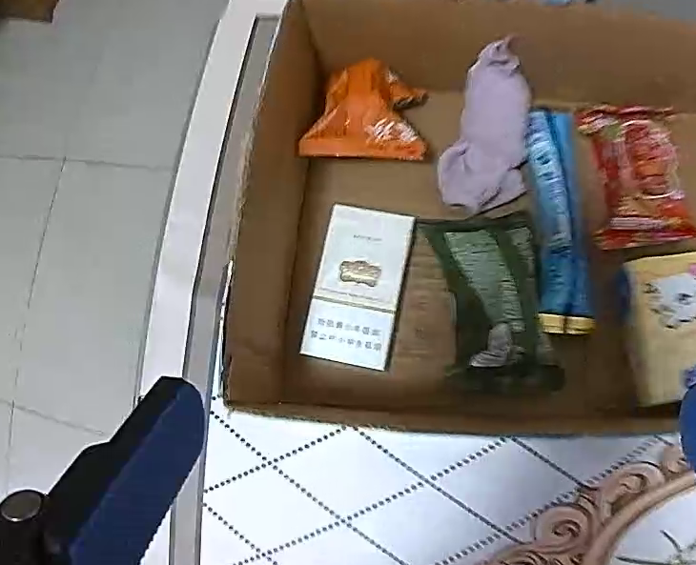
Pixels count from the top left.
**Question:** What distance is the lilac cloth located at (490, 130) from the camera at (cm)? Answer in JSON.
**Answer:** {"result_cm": 36.0}

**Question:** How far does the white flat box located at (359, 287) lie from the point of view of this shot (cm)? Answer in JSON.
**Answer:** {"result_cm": 37.3}

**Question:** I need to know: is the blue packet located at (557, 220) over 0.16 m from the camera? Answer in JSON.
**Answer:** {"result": true}

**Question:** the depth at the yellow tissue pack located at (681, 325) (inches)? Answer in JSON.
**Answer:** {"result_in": 12.1}

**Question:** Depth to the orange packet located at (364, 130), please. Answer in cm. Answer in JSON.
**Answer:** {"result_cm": 36.3}

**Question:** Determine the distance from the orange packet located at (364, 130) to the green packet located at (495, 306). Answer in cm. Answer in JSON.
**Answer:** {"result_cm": 13.8}

